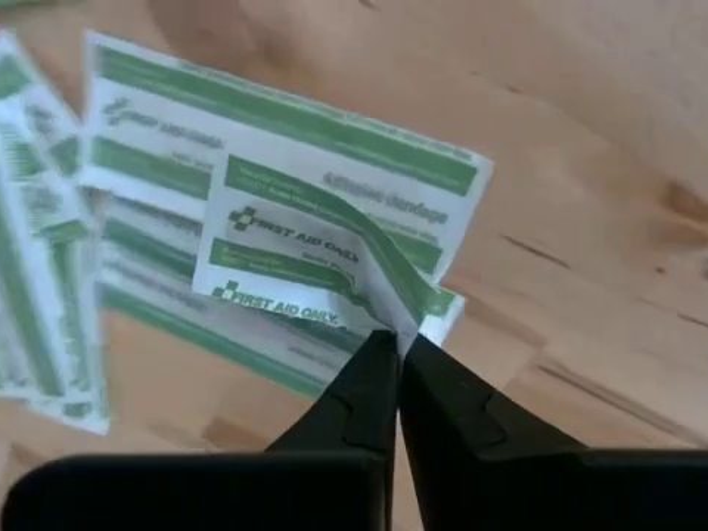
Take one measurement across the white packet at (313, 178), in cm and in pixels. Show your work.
Physical size: about 9.0 cm
Edges: (87, 107), (465, 227)
Size in the image = sqrt((465 - 87)^2 + (227 - 107)^2) = 397 px
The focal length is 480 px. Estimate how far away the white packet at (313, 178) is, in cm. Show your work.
Depth = focal length * physical size / size in the image = 480 * 9.0 / 397 = 10.9 cm
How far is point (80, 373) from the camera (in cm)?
14.5
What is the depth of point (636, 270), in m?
0.106
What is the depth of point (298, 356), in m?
0.130
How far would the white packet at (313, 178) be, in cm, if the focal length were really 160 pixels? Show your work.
Depth = focal length * physical size / size in the image = 160 * 9.0 / 397 = 3.6 cm
